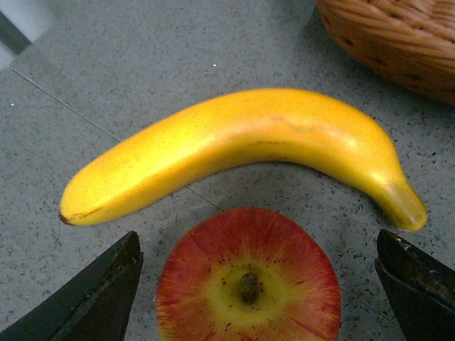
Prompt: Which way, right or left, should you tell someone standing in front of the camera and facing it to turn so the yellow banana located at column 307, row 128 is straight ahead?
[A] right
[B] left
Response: [B]

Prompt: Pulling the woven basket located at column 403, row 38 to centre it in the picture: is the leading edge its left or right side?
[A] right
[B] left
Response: [B]

